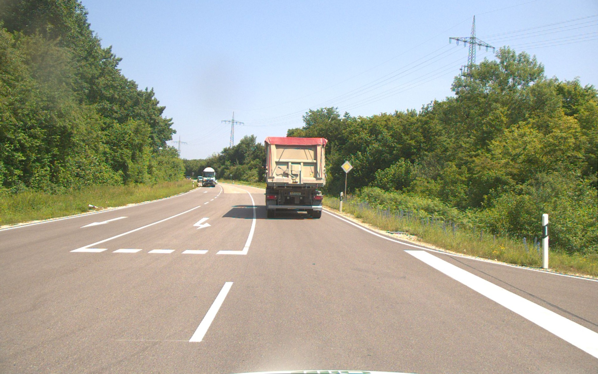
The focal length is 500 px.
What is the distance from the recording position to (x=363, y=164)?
51233mm

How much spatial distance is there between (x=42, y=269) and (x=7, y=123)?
681 inches

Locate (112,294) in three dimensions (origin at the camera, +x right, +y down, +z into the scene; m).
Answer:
(-2.65, 1.46, 6.95)

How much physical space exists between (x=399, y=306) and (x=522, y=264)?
5645 mm

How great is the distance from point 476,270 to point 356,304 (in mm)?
3927

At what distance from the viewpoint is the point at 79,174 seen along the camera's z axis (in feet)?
121

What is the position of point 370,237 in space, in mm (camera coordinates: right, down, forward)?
(2009, 1531, 15260)

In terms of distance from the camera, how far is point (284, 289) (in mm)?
7640

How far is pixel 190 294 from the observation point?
7.15 meters

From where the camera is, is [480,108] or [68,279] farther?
[480,108]

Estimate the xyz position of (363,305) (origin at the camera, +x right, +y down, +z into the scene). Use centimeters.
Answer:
(80, 154, 670)

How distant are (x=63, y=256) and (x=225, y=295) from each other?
16.8 ft

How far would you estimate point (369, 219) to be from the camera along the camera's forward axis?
72.0ft

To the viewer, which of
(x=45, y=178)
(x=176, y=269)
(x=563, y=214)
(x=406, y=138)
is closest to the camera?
(x=176, y=269)

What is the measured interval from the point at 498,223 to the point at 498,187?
5067mm

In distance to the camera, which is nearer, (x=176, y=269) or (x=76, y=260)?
(x=176, y=269)

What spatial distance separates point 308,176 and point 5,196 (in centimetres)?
1437

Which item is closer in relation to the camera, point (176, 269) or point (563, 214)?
point (176, 269)

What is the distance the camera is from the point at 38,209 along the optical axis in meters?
22.7

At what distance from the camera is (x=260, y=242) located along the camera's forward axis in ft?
44.2

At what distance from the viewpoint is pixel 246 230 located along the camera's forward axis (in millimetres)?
16719

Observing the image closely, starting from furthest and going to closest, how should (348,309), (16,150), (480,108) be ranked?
1. (480,108)
2. (16,150)
3. (348,309)

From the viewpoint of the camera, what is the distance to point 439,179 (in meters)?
30.3
